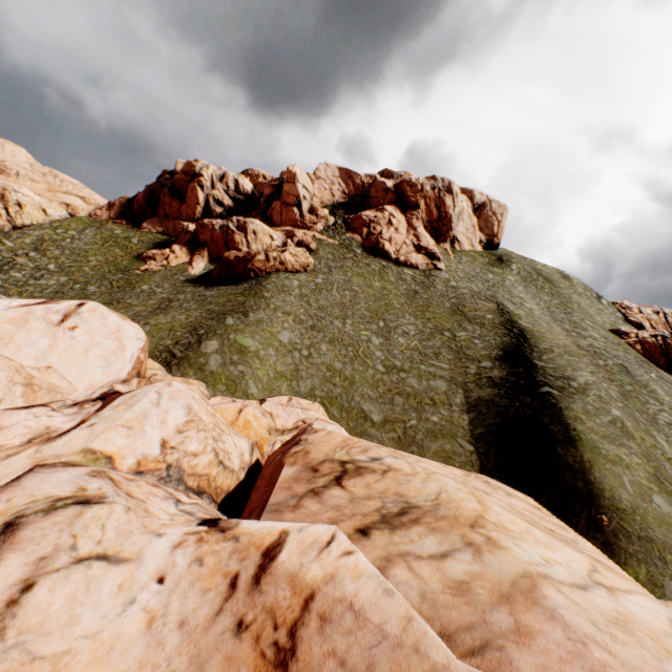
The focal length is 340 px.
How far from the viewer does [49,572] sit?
13.9 ft

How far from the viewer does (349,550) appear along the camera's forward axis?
4.82m

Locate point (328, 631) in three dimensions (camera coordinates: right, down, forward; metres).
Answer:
(-0.09, 3.43, 3.90)

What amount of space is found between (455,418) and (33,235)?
5239 centimetres

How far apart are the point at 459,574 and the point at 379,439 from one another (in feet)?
60.2

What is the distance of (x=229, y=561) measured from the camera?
15.8ft

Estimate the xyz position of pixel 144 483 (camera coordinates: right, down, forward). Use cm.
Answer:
(-375, 289, 657)

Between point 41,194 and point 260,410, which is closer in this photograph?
point 260,410

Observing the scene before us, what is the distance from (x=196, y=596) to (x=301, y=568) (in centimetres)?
138

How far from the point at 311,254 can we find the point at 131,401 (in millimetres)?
36892

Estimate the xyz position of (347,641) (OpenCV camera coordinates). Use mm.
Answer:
(124, 3443, 3793)

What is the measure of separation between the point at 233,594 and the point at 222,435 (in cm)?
588

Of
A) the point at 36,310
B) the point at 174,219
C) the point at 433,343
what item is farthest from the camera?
the point at 174,219

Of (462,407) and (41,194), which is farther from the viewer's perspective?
(41,194)

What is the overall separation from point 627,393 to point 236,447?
39.9 meters

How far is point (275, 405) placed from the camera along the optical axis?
17.3 metres

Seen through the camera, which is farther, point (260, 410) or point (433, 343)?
point (433, 343)

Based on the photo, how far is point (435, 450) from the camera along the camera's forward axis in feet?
72.5

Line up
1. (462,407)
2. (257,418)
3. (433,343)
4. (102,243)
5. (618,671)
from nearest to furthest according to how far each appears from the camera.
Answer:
1. (618,671)
2. (257,418)
3. (462,407)
4. (433,343)
5. (102,243)

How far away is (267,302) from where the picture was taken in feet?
104

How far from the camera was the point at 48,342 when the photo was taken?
385 inches

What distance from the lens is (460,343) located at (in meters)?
34.1

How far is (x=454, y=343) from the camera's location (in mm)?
34031
